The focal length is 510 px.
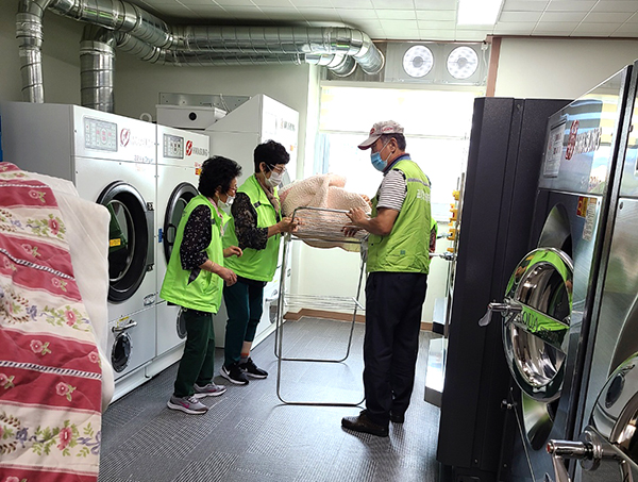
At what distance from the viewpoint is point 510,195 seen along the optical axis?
2.03 meters

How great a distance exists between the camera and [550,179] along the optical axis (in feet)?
5.56

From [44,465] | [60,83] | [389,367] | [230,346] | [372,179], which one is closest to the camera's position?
[44,465]

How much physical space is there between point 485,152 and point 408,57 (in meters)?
3.37

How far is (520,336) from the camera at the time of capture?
63.4 inches

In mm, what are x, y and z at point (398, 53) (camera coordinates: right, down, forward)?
(785, -1855, 5078)

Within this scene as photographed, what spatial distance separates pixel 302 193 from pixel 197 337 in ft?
3.44

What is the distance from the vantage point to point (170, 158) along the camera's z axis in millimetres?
3443

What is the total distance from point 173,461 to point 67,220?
1.91m

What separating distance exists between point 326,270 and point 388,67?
2.16 meters

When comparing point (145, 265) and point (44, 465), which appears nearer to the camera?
point (44, 465)

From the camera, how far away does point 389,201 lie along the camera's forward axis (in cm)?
268

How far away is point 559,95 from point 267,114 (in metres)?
2.49

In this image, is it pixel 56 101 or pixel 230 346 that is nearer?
pixel 230 346

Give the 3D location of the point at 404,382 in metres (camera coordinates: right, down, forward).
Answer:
(0.50, 0.82, 2.96)

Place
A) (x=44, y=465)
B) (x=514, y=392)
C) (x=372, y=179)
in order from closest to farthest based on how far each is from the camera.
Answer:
(x=44, y=465) → (x=514, y=392) → (x=372, y=179)

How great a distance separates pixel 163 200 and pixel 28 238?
260 centimetres

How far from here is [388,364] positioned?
9.11ft

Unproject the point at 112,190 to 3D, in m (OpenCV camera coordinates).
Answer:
(-1.12, -0.27, 2.79)

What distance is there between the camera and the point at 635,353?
752mm

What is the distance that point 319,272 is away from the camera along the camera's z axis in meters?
5.45

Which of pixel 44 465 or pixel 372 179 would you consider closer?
pixel 44 465

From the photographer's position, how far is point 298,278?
5375mm
